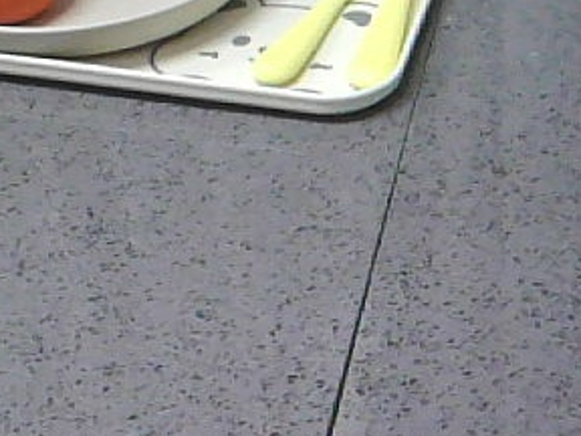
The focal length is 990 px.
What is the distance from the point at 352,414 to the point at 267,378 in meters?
0.03

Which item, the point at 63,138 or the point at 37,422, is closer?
the point at 37,422

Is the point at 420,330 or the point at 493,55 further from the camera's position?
the point at 493,55

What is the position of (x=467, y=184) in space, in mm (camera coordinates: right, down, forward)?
(73, -14, 411)

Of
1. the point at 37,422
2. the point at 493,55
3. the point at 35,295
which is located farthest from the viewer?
the point at 493,55

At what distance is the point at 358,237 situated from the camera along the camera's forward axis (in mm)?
389

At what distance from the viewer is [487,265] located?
0.37 m

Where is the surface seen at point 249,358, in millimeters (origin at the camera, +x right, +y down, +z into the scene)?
(-14, 49, 342)

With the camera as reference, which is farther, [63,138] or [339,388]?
[63,138]

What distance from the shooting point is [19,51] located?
0.48 m

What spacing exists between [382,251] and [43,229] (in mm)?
136

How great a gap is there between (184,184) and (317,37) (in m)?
0.12

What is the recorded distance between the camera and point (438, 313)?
35.4 cm

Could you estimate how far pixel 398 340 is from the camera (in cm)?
34.5

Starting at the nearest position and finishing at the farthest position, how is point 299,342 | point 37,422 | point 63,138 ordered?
point 37,422
point 299,342
point 63,138

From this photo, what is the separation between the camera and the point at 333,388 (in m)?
0.33

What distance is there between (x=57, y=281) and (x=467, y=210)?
163 millimetres

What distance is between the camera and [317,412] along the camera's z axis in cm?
32.1

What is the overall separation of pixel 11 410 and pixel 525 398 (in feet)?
0.56

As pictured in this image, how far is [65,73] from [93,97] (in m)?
0.02

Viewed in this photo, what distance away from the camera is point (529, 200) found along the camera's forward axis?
1.316ft

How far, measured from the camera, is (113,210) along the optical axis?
1.337ft

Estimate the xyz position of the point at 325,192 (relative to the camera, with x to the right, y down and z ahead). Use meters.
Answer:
(0.015, -0.010, 0.411)
